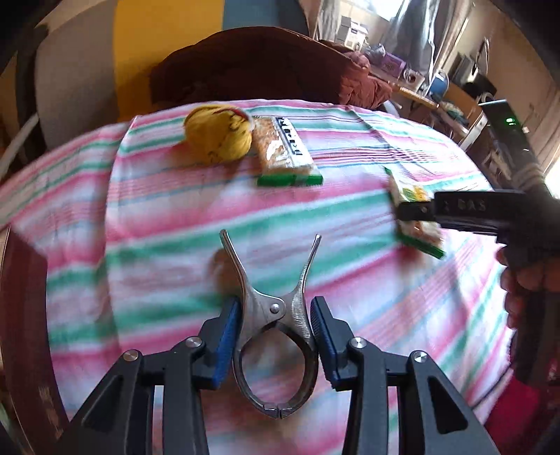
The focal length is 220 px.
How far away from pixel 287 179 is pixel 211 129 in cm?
8.1

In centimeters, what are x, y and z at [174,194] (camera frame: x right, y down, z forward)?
(-8.4, -4.1, 16.2)

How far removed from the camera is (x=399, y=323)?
14.3 cm

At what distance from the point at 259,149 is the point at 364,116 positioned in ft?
0.871

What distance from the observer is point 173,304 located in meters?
0.120

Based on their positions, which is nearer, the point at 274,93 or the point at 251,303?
the point at 251,303

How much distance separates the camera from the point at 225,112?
15.4 cm

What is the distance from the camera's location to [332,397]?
0.108 metres

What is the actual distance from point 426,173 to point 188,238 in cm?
35.7

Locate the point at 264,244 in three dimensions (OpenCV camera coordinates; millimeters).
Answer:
(-8, 0, 156)

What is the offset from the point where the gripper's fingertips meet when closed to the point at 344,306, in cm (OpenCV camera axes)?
(4.9, 1.0, 1.3)

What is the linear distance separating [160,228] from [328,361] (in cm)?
14.0

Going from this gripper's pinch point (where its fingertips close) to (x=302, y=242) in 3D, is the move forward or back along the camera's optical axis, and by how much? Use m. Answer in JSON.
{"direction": "forward", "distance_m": 0.033}

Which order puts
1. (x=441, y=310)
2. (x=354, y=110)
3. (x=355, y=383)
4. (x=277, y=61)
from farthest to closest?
1. (x=277, y=61)
2. (x=354, y=110)
3. (x=441, y=310)
4. (x=355, y=383)

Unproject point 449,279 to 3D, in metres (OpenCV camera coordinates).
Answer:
(0.191, 0.039, 0.177)

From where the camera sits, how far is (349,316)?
14.0 centimetres

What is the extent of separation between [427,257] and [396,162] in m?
0.156

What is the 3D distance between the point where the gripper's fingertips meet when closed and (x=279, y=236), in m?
0.052

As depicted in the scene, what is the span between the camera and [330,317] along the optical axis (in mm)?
93

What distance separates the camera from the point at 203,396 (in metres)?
0.097

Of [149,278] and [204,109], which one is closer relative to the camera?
[149,278]

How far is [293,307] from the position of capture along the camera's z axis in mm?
105

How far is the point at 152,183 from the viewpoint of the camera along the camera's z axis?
164 millimetres

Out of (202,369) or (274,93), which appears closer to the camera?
(202,369)

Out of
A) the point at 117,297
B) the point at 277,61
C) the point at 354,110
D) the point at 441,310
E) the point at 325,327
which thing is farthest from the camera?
the point at 277,61

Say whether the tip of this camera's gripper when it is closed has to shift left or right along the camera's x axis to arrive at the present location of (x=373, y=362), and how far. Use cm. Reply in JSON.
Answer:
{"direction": "right", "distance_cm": 3.4}

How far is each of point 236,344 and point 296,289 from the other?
4.3 centimetres
